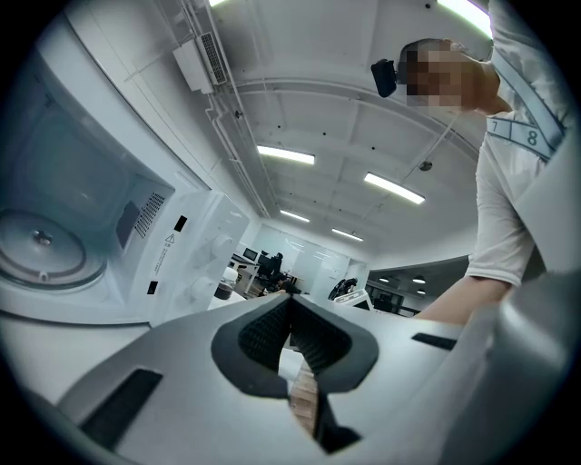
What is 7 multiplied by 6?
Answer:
Seven multiplied by six is 42.
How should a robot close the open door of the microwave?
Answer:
Push it gently until it latches.
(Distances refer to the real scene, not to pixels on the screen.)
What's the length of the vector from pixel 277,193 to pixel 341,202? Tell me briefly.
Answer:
Just about 272 centimetres.
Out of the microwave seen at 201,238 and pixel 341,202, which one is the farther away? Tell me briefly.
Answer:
The farther one is pixel 341,202.
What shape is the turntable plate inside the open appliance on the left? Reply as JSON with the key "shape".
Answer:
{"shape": "round"}
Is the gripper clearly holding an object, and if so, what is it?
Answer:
No object can clearly be seen held in the gripper.
